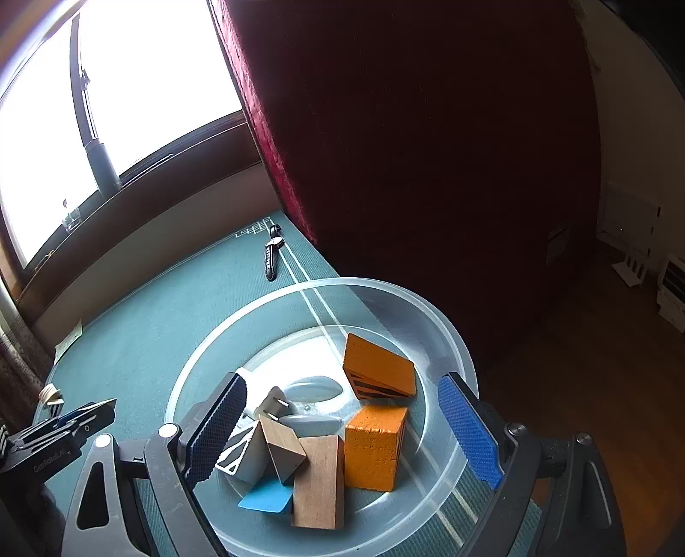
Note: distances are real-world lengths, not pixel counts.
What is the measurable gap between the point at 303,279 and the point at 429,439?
0.235 metres

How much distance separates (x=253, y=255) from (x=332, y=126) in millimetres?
246

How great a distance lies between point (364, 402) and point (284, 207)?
486 millimetres

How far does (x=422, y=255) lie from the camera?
0.506m

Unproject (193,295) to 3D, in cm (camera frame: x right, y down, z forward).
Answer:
(-24.2, -0.9, 37.4)

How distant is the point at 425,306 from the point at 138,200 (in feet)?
2.220

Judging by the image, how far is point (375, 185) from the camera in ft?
1.328

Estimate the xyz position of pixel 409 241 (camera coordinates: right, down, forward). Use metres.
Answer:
(0.124, -0.114, 0.480)

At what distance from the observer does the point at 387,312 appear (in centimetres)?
22.5

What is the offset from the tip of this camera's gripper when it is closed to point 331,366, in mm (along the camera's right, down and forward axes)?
(-12, 17, 81)

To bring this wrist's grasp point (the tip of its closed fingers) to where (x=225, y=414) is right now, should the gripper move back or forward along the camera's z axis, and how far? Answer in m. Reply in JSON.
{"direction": "back", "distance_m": 0.039}

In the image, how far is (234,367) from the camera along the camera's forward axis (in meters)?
0.233

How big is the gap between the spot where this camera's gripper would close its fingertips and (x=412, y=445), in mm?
70

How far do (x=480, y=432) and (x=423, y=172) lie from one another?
18.02 inches

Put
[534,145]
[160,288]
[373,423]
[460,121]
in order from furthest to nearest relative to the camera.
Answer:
[534,145] → [160,288] → [460,121] → [373,423]

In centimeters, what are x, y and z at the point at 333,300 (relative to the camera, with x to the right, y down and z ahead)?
(-1.1, 0.0, 27.0)

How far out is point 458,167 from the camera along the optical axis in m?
0.443

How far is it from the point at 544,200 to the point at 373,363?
2.761ft

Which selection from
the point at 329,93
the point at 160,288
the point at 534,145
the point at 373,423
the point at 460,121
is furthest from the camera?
the point at 534,145

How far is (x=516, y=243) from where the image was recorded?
62.7 centimetres

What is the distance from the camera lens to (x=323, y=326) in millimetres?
248

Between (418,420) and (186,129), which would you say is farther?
(186,129)

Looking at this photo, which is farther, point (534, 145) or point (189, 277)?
point (534, 145)

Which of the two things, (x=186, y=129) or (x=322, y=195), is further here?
(x=186, y=129)

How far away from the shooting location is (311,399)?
188 millimetres

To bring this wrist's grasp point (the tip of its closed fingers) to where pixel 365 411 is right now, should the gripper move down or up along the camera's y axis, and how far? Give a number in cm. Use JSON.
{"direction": "down", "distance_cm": 3.4}

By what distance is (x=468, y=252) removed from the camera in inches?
21.87
